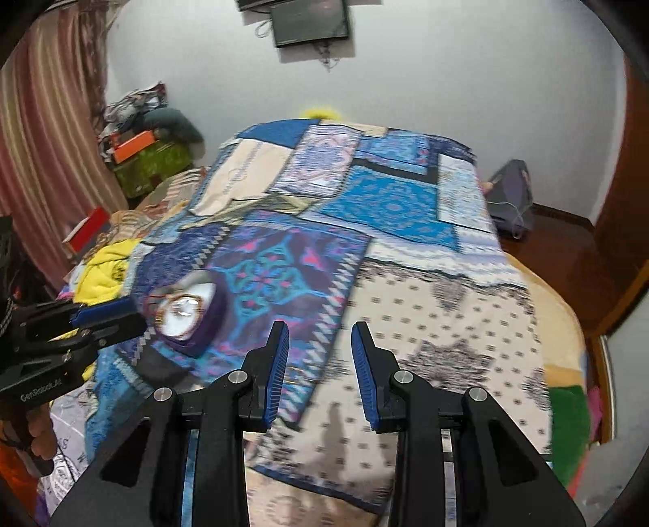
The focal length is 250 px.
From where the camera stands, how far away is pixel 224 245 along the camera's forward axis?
342 millimetres

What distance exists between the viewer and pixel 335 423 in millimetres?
191

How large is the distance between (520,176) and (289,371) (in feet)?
4.86

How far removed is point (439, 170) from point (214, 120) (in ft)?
4.92

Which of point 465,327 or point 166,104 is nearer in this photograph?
point 465,327

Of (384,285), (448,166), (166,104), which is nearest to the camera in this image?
(384,285)

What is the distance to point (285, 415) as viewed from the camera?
7.60 inches

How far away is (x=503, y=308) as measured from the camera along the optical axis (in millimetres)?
204

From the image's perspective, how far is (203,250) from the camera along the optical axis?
34.4 cm

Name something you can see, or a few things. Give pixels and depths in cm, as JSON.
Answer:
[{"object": "box", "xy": [187, 320], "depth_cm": 24.6}]

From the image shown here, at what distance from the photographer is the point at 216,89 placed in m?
1.21

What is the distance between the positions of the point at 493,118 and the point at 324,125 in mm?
1051

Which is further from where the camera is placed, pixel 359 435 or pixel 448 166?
pixel 448 166

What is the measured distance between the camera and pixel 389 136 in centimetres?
64.1

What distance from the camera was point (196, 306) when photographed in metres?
0.26

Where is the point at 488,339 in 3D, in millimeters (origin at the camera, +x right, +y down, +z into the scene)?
(157, 66, 184)

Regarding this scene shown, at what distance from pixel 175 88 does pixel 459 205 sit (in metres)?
1.87

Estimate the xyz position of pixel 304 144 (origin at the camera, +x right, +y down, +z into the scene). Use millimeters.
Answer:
(-36, -357, 662)
